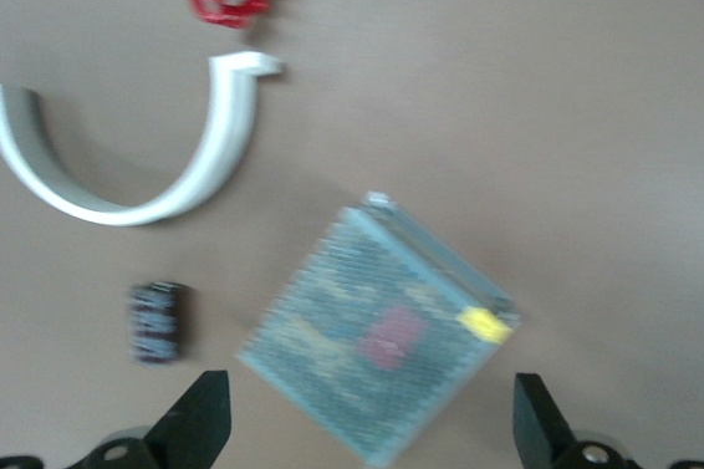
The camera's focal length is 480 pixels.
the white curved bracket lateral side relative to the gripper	left
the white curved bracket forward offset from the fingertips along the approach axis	14.2 centimeters
